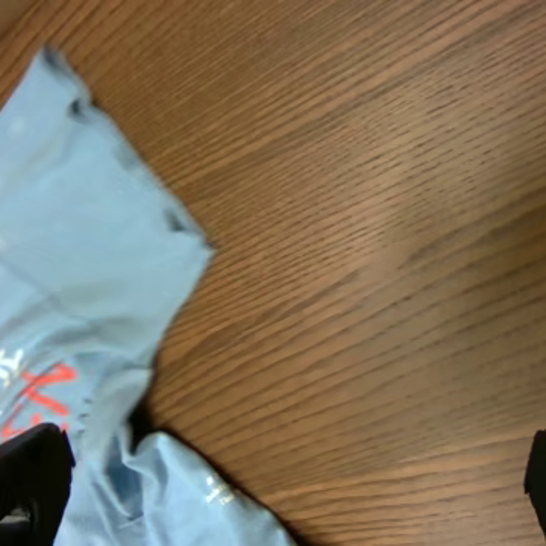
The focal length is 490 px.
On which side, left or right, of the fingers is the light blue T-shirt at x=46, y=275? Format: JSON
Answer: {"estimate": "left"}
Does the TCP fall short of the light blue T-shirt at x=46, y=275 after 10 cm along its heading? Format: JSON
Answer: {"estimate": true}
